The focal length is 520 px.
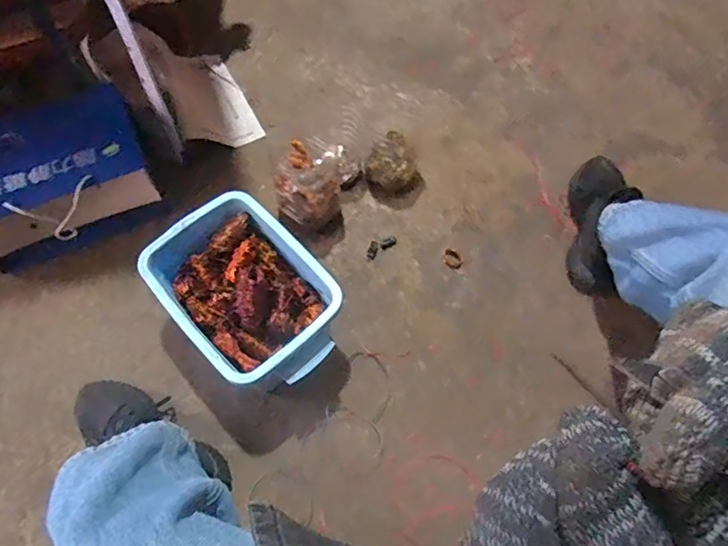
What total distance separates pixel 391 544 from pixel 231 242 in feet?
1.629

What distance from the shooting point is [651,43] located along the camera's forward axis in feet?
3.489

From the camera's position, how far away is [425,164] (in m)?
0.976

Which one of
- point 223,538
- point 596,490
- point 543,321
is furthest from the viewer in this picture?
point 543,321

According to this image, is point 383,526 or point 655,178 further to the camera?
point 655,178

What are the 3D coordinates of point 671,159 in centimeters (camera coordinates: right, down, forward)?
(58.5, -21.6, 98.3)

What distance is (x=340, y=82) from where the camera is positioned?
1.056 meters

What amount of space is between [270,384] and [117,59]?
624 mm

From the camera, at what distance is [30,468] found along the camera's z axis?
77.0cm

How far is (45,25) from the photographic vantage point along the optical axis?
848 mm

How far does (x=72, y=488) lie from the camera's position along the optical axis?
0.483 metres

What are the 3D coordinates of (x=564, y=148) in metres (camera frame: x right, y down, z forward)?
(0.389, -0.242, 1.002)

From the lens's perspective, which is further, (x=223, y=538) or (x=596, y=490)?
(x=223, y=538)

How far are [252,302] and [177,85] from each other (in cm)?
49.3

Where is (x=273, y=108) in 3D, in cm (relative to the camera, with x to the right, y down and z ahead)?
(-17.5, -32.0, 100.3)

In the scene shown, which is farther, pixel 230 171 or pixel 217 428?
pixel 230 171

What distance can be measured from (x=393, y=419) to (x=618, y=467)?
2.246 ft

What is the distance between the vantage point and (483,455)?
2.522 ft

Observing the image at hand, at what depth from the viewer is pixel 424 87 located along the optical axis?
3.501 feet

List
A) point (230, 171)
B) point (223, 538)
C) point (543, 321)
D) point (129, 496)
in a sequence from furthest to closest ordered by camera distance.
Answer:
point (230, 171), point (543, 321), point (129, 496), point (223, 538)

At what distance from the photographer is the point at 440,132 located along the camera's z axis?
101.5 cm

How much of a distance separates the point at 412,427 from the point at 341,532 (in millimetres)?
182

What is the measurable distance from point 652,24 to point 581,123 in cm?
29.8
